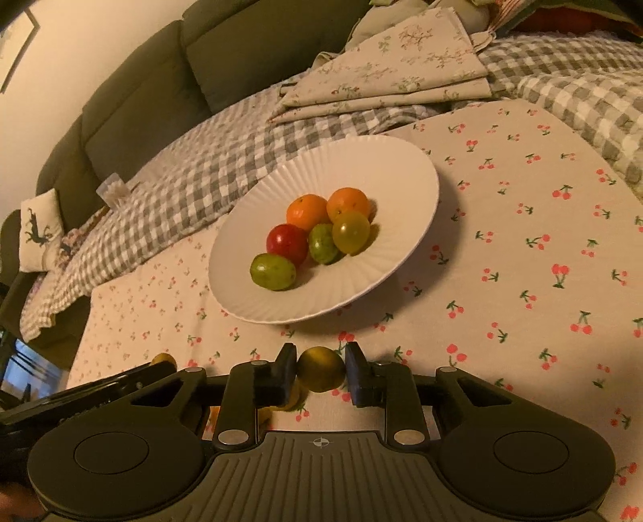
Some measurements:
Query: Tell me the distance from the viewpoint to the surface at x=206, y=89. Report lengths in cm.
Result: Depth: 74.2 cm.
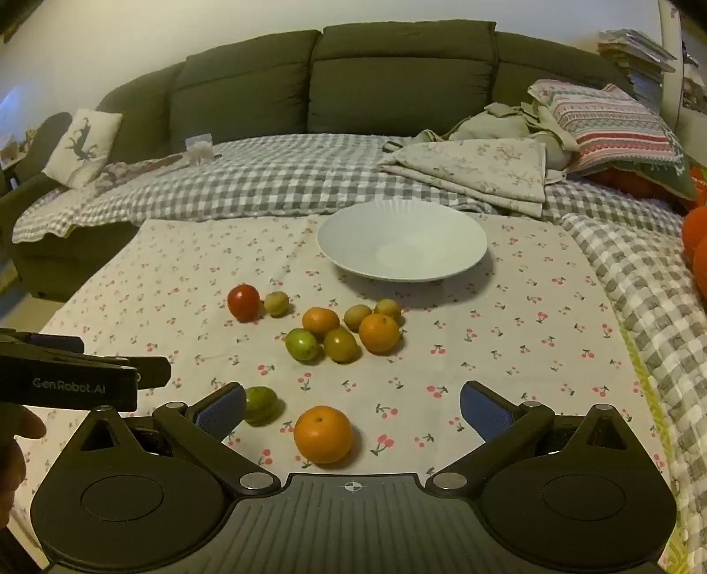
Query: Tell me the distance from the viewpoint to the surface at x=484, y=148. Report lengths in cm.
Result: Depth: 59.8 cm.
